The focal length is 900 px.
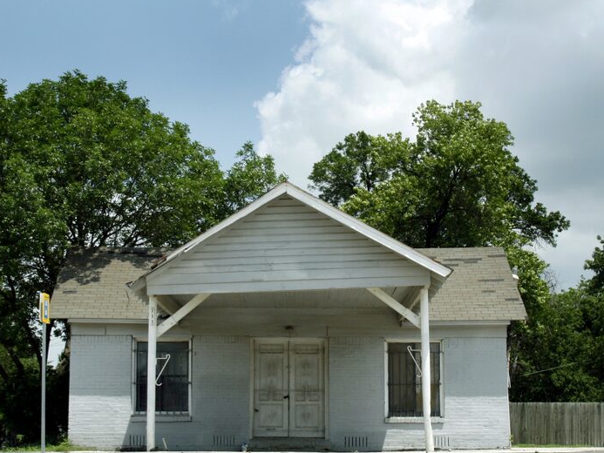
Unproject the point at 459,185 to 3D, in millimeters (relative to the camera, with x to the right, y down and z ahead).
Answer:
(6384, -1641, 36482)

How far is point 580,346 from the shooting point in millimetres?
45364

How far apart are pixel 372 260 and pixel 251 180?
16.5m

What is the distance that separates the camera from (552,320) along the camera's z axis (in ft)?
140

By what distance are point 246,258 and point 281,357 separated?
4705 millimetres

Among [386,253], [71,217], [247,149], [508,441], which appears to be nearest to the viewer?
[386,253]

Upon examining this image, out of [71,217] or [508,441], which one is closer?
[508,441]

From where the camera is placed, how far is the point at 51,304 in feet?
67.8

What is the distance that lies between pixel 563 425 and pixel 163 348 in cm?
1319

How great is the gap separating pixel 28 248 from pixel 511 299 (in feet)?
39.2

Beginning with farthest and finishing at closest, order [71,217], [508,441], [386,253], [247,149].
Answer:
1. [247,149]
2. [71,217]
3. [508,441]
4. [386,253]

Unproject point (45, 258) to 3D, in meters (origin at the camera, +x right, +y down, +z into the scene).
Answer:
(-7.13, 0.89, 24.89)

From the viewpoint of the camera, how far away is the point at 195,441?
20312mm

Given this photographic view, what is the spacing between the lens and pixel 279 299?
19814 millimetres

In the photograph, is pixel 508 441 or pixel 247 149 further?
pixel 247 149

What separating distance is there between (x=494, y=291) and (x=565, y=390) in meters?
26.0

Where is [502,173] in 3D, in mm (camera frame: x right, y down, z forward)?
(8007, -2107, 36039)

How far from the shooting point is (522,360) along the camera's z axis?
4752cm

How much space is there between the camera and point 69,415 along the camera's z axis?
20.2m

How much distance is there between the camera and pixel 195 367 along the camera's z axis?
20538 millimetres

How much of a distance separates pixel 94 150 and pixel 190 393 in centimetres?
753

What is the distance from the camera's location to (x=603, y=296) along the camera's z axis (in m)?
43.6

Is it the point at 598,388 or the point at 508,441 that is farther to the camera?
the point at 598,388
